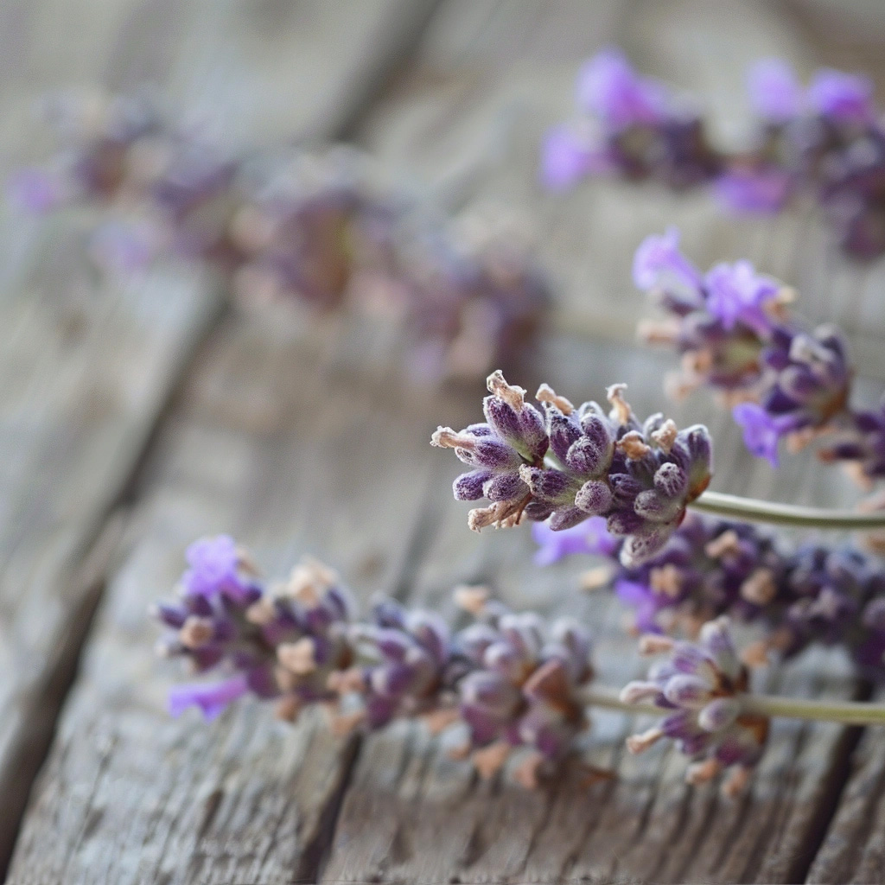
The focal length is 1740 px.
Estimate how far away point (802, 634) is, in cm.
14.3
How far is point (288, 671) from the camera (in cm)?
14.3
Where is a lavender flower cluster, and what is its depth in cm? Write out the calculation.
Location: (442, 668)
Edges: (158, 620), (765, 726)
Apparent size = √((765 − 158)² + (726 − 620)²) = 616 px
Real size ≈ 5.1 cm
Distance from the camera = focal length × real size / apparent size = 1740 × 5.1 / 616 = 14.4 cm
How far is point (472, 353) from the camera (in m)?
0.187
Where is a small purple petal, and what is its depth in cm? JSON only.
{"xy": [754, 189], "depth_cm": 18.5}
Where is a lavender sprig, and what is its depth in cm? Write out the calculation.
Location: (296, 229)
Edges: (57, 154), (544, 314)
Apparent size = √((544 − 57)² + (314 − 154)²) = 513 px
Real size ≈ 5.8 cm
Distance from the camera = focal length × real size / apparent size = 1740 × 5.8 / 513 = 19.7 cm
